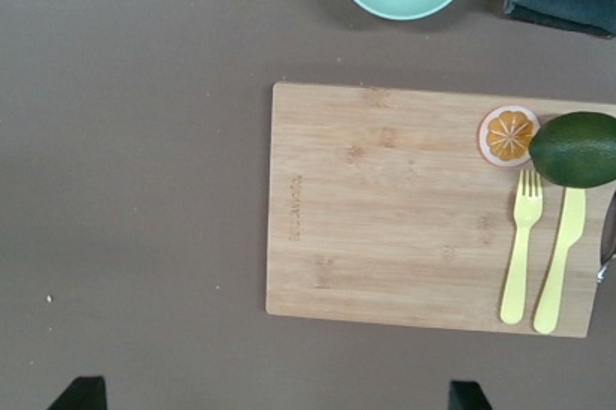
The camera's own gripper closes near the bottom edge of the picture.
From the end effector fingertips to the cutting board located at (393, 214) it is forty-one centimetres.
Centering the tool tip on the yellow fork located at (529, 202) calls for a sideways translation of twenty-one centimetres right.
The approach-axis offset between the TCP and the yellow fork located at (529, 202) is thirty-eight centimetres.
